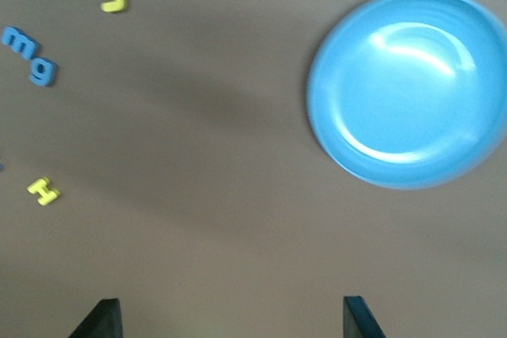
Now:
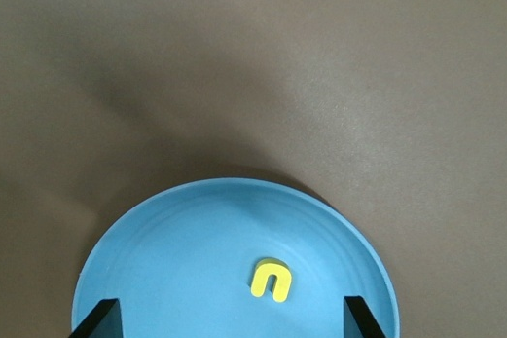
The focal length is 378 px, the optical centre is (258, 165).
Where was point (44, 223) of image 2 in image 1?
[277, 69]
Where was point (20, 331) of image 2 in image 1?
[276, 141]
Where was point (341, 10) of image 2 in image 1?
out of view
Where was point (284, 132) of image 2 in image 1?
out of view
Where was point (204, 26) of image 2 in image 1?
out of view
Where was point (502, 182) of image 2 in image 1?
out of view
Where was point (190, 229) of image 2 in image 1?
[368, 43]
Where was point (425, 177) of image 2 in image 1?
out of view
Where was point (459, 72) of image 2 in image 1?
out of view
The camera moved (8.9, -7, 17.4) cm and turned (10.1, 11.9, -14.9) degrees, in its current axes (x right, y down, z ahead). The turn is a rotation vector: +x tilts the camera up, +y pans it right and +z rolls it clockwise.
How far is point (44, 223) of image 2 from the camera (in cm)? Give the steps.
Match in image 1: (277, 69)
Lens distortion: small
With the camera's turn undone = (277, 69) rotated by (-10.1, -11.9, 14.9) degrees = (214, 135)
Parallax in x = 214 - 44 = 170 px
Pixels from centre = 214 - 258 = -44 px
Depth = (focal length · move right - pixels from centre · move ahead) / parallax = (378 · 8.9 - (-44) · 17.4) / 170 = (3364.2 - (-765.6)) / 170 = 4129.8 / 170 = 24.3 cm
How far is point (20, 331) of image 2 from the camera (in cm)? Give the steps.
Match in image 1: (276, 141)
Lens distortion: small
With the camera's turn undone = (276, 141) rotated by (-10.1, -11.9, 14.9) degrees = (194, 203)
Parallax in x = 194 - 20 = 174 px
Pixels from centre = 194 - 258 = -64 px
Depth = (focal length · move right - pixels from centre · move ahead) / parallax = (378 · 8.9 - (-64) · 17.4) / 174 = (3364.2 - (-1113.6)) / 174 = 4477.8 / 174 = 25.7 cm
